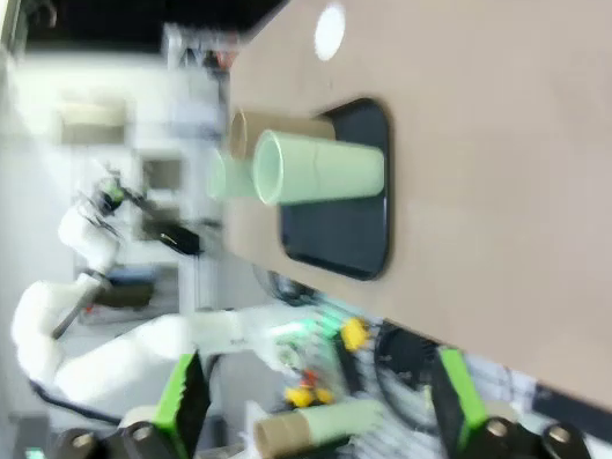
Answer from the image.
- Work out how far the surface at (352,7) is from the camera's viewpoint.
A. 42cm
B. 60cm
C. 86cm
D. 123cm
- B. 60cm
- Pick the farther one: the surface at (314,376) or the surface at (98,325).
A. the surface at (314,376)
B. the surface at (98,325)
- B. the surface at (98,325)
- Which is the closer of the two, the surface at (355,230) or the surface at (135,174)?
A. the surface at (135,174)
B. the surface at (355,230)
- B. the surface at (355,230)
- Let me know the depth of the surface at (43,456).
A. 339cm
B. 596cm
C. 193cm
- A. 339cm
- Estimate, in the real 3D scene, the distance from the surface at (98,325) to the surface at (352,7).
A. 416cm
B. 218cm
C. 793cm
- A. 416cm
